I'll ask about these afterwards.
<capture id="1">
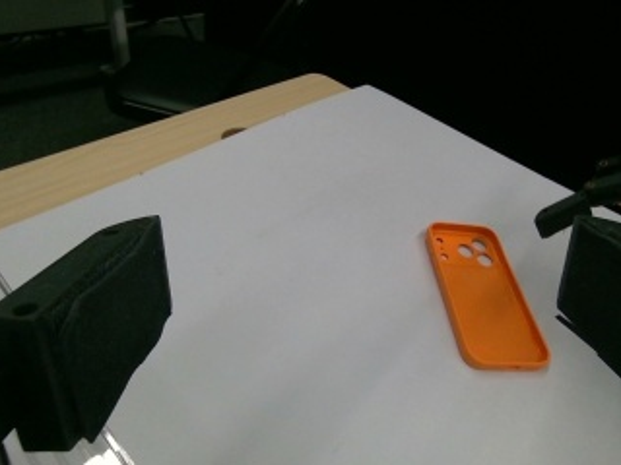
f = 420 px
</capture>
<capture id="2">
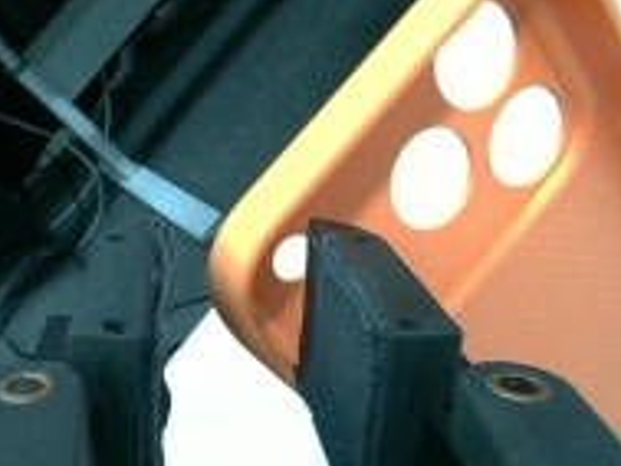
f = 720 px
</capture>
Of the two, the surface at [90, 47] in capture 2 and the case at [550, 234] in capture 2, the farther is the surface at [90, 47] in capture 2.
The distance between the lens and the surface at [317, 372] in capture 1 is 0.30 metres.
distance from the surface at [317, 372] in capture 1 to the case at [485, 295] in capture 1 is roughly 0.18 metres
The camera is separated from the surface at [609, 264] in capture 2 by 0.13 metres.
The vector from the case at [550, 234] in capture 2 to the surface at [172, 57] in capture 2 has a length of 1.86 metres.
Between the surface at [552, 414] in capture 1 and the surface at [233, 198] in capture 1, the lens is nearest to the surface at [552, 414] in capture 1.
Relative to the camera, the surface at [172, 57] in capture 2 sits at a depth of 1.87 metres.
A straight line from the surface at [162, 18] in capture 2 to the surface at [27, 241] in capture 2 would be 0.82 metres long.
